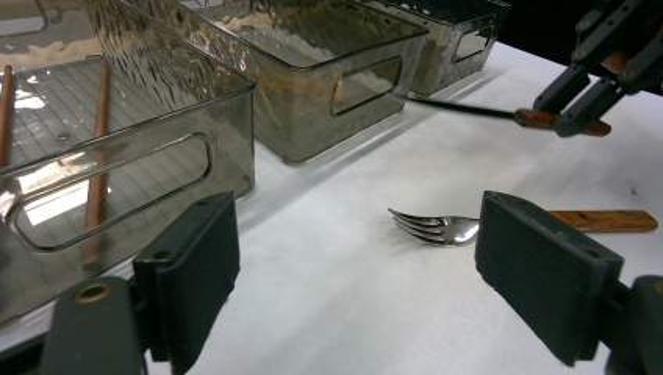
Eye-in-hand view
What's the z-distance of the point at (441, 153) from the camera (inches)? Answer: 11.4
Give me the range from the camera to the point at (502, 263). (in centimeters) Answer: 8.6
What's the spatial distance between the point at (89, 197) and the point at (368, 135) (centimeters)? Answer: 20.9
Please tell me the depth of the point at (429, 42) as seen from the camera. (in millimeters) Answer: 324
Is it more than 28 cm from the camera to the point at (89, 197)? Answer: no
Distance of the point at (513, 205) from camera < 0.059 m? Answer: no
